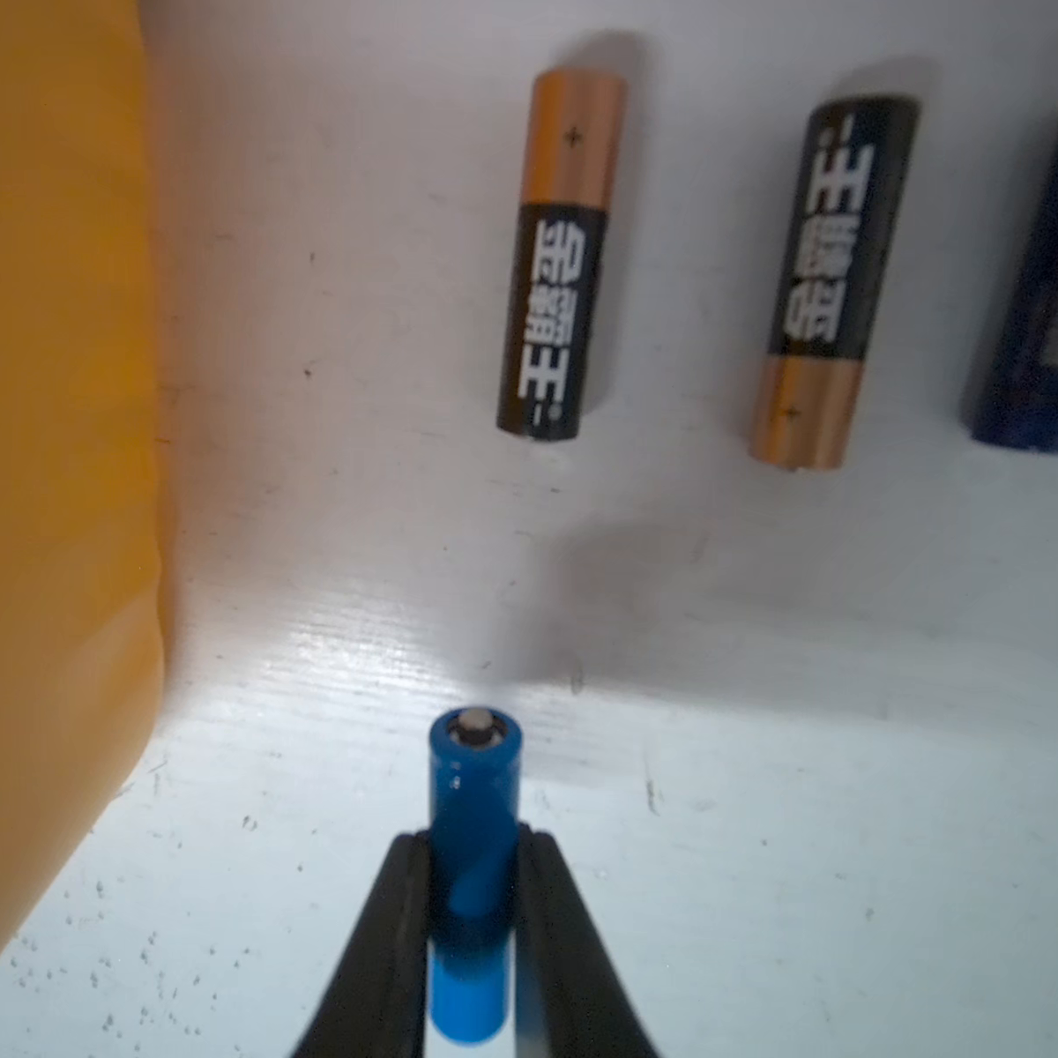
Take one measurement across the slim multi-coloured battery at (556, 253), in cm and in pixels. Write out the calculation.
Physical size ≈ 1.2 cm
Opposite edges: (516, 248), (599, 259)
Apparent size = sqrt((599 - 516)^2 + (259 - 248)^2) = 84 px
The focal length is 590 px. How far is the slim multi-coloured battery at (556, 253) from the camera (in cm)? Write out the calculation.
Distance from the camera = focal length * physical size / apparent size = 590 * 1.2 / 84 = 8.4 cm
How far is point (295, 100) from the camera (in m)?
0.092
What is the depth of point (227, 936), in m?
0.143
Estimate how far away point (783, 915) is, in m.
0.129
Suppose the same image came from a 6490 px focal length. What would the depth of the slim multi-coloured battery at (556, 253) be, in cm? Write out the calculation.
Distance from the camera = focal length * physical size / apparent size = 6490 * 1.2 / 84 = 92.7 cm
